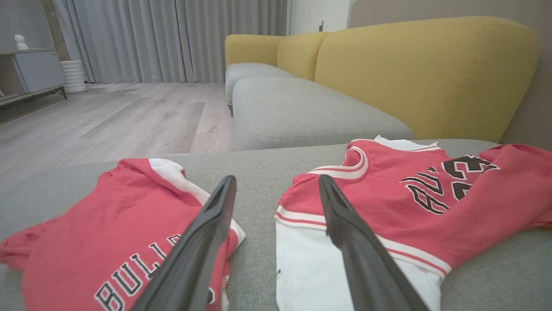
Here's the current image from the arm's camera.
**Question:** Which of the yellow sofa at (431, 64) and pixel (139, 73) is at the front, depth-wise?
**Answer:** the yellow sofa at (431, 64)

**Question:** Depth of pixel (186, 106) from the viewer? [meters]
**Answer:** 2.005 meters

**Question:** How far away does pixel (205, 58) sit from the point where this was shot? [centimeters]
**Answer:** 314.1 centimeters

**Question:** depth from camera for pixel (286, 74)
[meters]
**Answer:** 1.777 meters

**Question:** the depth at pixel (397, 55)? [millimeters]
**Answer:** 794 millimeters

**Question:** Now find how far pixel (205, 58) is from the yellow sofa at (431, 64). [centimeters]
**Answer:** 319.8 centimeters

